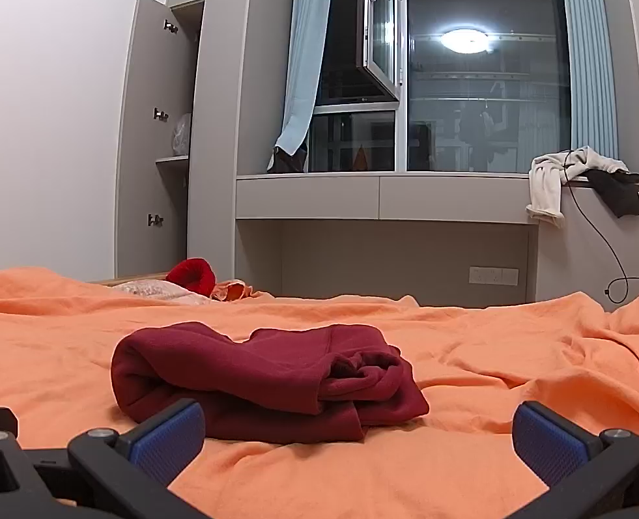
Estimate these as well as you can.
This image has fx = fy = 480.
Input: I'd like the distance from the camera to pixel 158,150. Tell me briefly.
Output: 7.8 feet from the camera.
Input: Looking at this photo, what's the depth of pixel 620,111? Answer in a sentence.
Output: It's 6.2 feet away.
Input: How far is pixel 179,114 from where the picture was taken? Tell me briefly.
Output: Roughly 8.1 feet.
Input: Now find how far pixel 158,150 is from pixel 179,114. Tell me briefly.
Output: Around 0.9 feet.
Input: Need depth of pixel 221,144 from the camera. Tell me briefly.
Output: Close to 7.2 feet.
